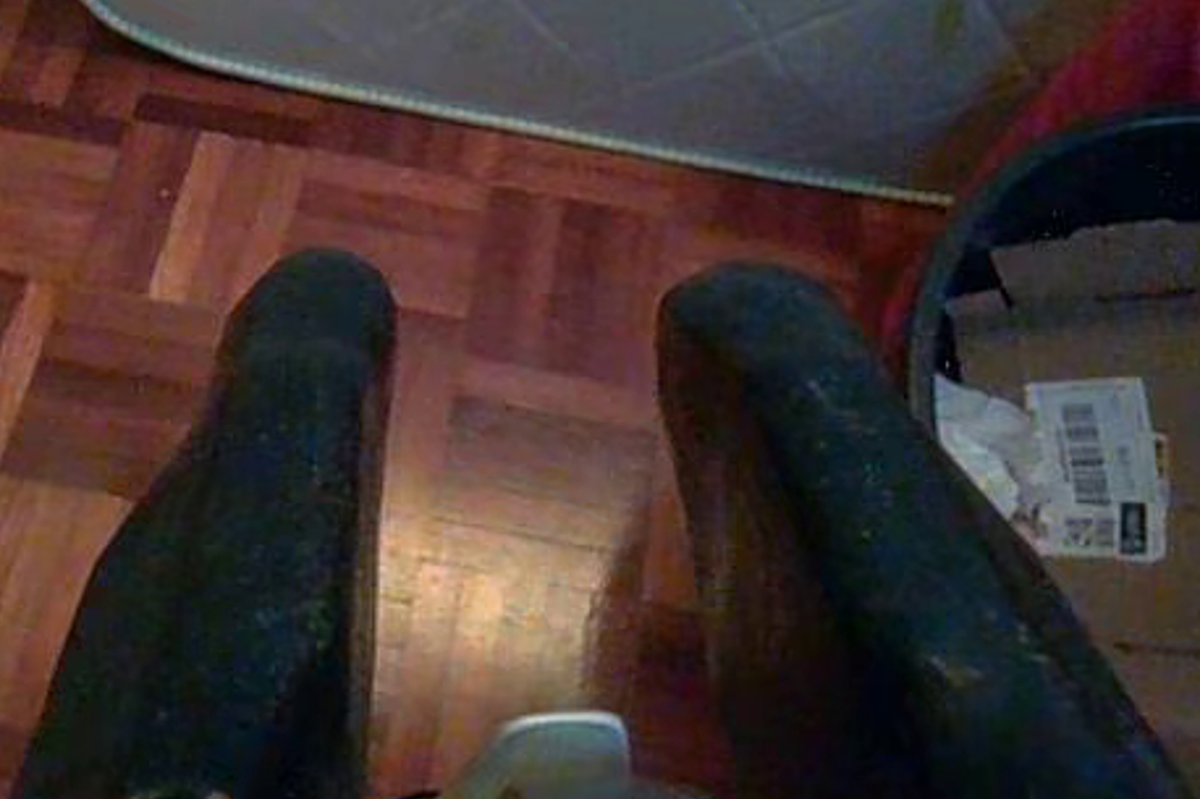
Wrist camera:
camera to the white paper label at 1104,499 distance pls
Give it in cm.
Around 46.5 centimeters.
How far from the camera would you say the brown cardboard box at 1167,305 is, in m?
I'd say 0.454 meters.
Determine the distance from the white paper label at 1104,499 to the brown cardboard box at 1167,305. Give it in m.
Somewhere around 0.089 meters.
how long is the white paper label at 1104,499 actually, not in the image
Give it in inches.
Around 3.0 inches, longest side.
